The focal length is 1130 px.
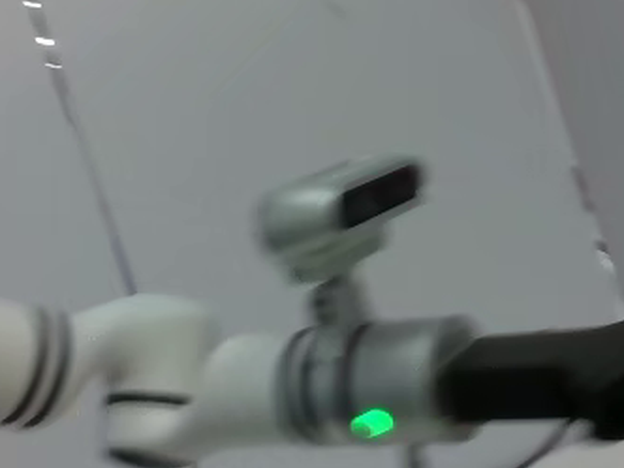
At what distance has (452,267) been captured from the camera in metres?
0.979

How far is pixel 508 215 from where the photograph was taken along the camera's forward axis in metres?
0.999

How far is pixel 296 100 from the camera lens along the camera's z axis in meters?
0.946

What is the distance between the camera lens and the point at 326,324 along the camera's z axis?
564mm

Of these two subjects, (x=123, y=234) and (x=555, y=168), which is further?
(x=555, y=168)

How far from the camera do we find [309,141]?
94.7 cm

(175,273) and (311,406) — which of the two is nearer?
(311,406)

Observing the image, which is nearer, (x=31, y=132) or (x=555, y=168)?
(x=31, y=132)

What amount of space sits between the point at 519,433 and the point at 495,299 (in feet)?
0.384

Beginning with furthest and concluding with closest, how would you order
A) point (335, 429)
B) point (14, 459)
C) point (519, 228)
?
point (519, 228)
point (14, 459)
point (335, 429)

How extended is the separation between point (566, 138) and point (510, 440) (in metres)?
0.273

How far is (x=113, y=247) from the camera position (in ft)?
2.940

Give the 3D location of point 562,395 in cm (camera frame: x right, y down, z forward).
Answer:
(10.7, 6.9, 48.7)

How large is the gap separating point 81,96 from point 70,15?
64mm

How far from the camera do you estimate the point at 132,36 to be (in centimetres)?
90.8

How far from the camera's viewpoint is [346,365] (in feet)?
1.793

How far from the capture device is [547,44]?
99.9cm

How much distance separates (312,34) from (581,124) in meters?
0.250

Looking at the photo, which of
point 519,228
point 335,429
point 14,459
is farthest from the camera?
point 519,228

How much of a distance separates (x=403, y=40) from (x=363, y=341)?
0.484 m

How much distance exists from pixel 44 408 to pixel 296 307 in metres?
0.377

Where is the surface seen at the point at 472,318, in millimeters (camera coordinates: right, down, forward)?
(139, 73, 983)

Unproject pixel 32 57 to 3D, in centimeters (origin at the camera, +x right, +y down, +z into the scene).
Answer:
(-21.6, -13.7, 88.6)
